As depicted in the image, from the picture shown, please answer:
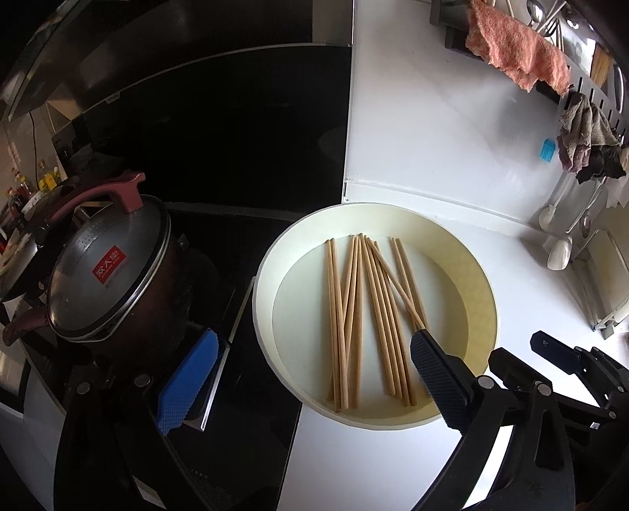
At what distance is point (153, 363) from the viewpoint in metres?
0.210

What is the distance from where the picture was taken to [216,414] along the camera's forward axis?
231 mm

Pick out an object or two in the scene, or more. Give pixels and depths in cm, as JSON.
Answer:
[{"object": "shallow cream round tray", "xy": [482, 315], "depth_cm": 25.2}, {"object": "lidded pot", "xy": [106, 274], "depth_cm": 14.9}]

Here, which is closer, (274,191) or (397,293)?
(397,293)

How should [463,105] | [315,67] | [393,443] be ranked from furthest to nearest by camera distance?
[463,105]
[315,67]
[393,443]

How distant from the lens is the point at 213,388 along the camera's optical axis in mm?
249

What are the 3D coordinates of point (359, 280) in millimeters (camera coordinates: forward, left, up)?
(317, -60, -23)

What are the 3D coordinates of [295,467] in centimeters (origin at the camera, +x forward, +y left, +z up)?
(19.5, 2.1, -22.6)

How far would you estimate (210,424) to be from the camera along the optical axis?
221mm

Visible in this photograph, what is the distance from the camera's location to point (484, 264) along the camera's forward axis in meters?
0.374

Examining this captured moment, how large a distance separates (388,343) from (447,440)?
0.158 meters

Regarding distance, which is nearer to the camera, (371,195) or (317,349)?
(317,349)

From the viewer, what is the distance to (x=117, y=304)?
14.5 centimetres

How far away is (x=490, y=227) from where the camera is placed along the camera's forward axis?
0.429m

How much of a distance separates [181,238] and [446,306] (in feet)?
1.305

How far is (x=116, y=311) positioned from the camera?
14.3cm

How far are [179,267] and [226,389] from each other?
15.5 cm

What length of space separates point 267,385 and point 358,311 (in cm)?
14.2
